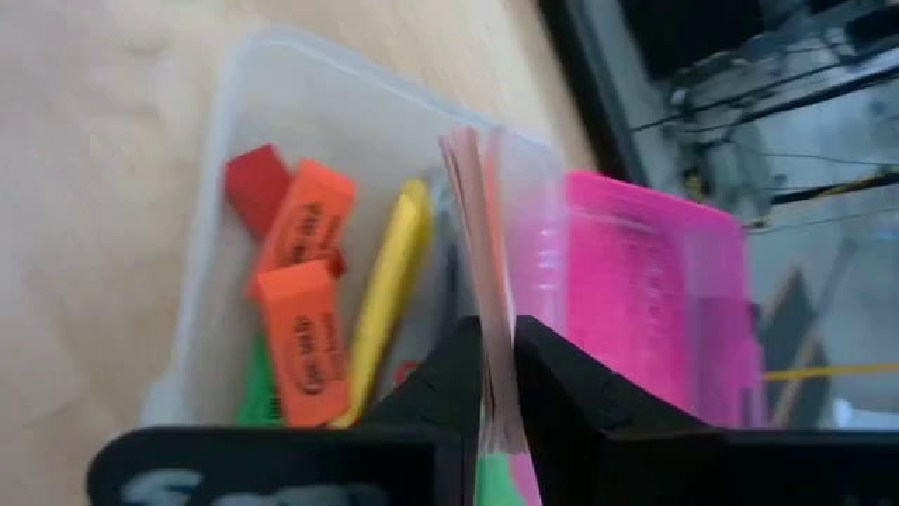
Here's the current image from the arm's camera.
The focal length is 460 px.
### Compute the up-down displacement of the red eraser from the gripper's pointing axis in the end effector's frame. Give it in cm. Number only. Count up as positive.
2.7

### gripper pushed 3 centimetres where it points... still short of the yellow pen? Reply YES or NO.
YES.

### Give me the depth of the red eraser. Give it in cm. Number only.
13.9

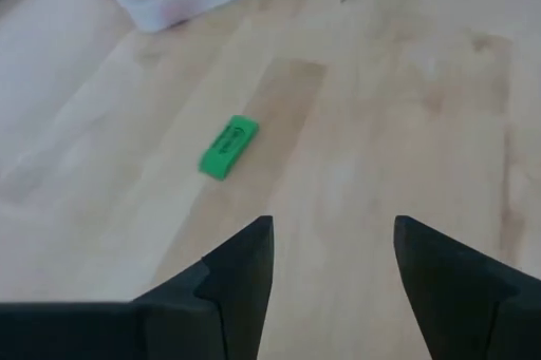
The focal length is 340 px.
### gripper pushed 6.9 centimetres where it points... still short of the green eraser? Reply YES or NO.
YES.

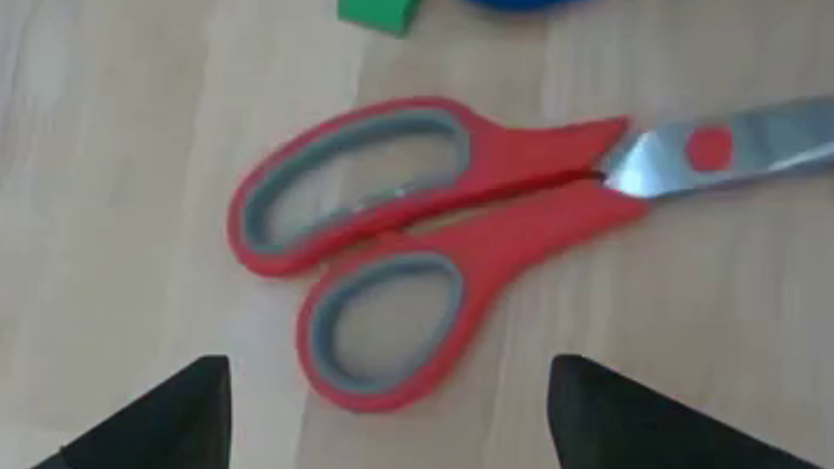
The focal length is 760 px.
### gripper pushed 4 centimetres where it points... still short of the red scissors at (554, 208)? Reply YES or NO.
YES.

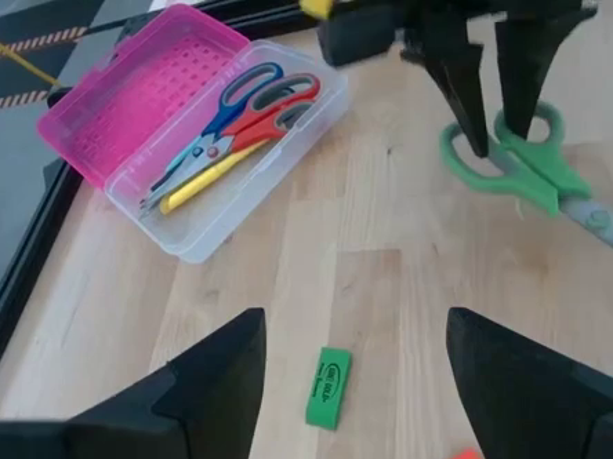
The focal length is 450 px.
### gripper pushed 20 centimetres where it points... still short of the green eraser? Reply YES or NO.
NO.

